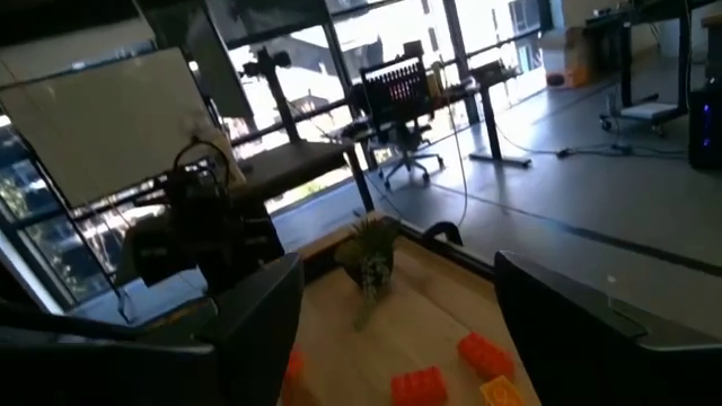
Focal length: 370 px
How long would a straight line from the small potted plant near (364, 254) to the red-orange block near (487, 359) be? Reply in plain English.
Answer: Straight-line distance, the small potted plant near (364, 254) to the red-orange block near (487, 359): 27.9 cm.
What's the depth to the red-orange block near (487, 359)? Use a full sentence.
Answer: The range from the camera to the red-orange block near (487, 359) is 43.6 cm.
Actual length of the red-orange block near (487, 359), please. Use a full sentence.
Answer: Along its longest axis, the red-orange block near (487, 359) measures 7.3 cm.
